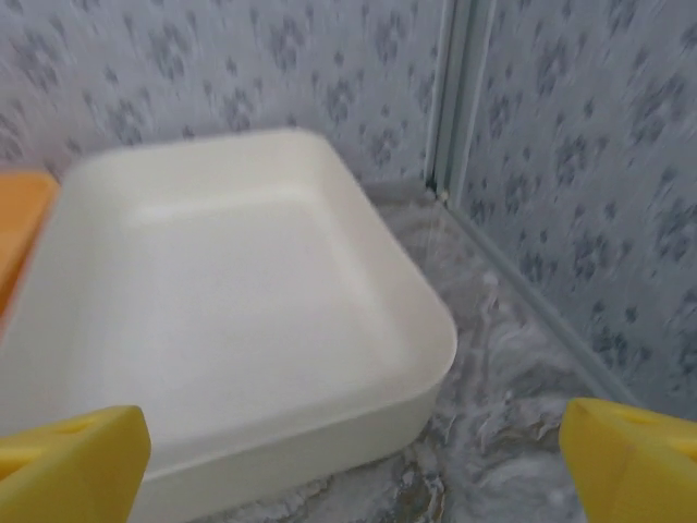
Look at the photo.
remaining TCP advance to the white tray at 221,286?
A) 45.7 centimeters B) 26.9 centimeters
B)
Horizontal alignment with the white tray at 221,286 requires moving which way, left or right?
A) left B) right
A)
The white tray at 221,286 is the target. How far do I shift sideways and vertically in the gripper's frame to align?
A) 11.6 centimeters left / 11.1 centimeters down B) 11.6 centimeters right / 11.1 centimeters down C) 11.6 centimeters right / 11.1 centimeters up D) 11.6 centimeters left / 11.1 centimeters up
A)
